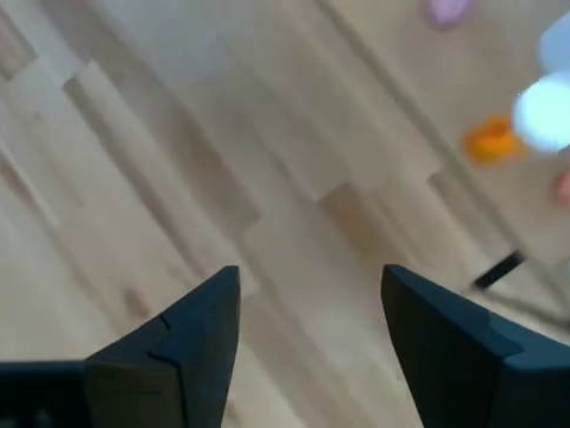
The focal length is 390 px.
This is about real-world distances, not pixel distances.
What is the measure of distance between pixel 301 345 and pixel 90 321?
0.667 feet

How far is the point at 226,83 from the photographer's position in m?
0.365

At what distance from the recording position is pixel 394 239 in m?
0.348

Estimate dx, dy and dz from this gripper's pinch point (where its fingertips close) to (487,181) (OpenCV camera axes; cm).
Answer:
(9.7, -3.6, 9.3)

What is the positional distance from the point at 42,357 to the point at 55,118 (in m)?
0.235

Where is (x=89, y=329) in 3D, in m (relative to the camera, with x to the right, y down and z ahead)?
(-0.189, 0.112, 0.367)

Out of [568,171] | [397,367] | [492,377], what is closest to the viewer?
[492,377]

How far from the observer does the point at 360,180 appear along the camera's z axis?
0.352 meters

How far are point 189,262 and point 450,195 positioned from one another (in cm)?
24.7

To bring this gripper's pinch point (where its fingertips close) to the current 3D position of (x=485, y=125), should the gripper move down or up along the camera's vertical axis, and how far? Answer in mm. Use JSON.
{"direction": "up", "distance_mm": 65}

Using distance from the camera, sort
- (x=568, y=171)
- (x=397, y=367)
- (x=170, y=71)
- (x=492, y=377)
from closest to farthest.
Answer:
(x=492, y=377) → (x=568, y=171) → (x=397, y=367) → (x=170, y=71)

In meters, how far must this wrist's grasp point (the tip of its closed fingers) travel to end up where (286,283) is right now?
0.249

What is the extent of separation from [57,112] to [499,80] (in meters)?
0.382

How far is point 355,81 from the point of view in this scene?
13.99 inches

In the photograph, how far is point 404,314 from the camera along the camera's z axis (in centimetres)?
9.1

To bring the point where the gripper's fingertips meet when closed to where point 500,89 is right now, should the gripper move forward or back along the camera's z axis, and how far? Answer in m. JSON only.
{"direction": "forward", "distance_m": 0.094}

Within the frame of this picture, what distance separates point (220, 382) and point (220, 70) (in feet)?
1.099

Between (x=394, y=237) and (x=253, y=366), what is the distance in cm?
17.6

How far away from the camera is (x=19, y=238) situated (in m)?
0.376

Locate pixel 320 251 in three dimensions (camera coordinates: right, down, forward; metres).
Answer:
(0.032, 0.034, 0.353)

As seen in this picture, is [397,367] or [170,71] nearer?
[397,367]

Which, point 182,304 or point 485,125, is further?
point 485,125

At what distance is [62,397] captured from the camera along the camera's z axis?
35mm

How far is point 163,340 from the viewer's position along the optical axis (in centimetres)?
6.4

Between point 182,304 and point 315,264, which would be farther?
point 315,264

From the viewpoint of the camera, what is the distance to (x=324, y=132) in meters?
0.356

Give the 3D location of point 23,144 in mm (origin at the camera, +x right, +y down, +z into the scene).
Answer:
(-262, -69, 379)
